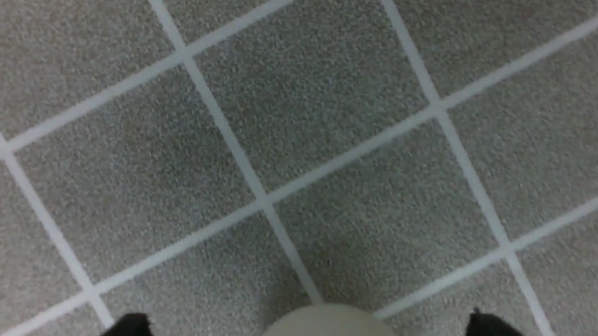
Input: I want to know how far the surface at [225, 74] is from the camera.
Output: Approx. 14.9 cm
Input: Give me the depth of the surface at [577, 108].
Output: Approx. 15.5 cm
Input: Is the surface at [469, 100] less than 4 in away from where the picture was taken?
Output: No
